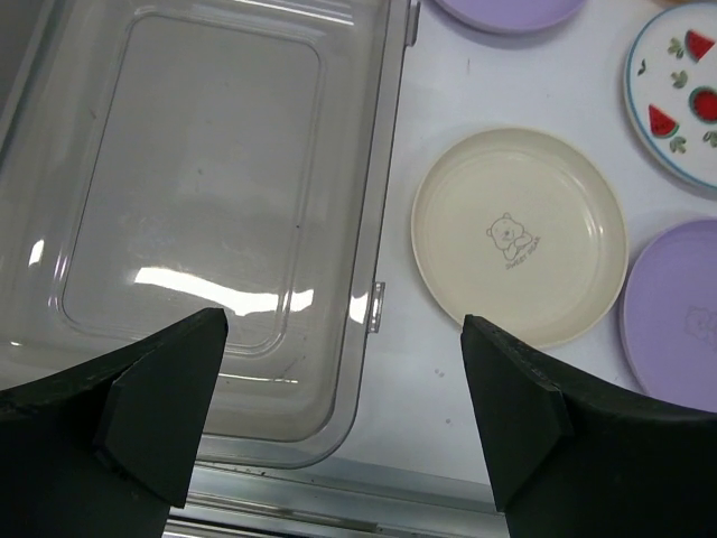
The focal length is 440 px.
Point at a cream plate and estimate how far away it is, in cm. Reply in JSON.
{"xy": [519, 234], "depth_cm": 40.2}
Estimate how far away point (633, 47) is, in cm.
43.3
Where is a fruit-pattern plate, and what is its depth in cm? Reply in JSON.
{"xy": [670, 67], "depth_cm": 44.9}
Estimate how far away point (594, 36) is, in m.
0.448
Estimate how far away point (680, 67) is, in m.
0.451
